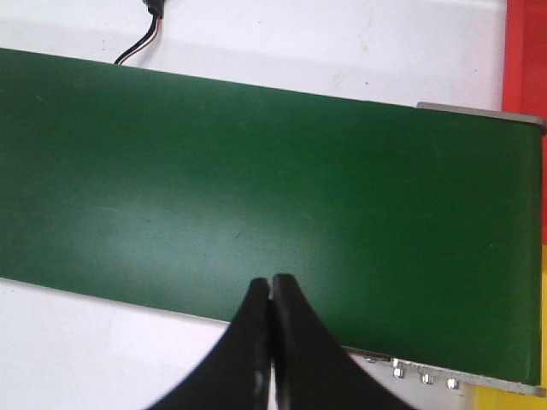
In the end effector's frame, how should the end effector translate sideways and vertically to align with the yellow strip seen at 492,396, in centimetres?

right 13.2cm, down 13.6cm

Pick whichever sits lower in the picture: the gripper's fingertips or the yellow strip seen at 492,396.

the yellow strip seen at 492,396

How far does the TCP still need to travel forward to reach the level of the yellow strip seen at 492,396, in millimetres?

about 103mm

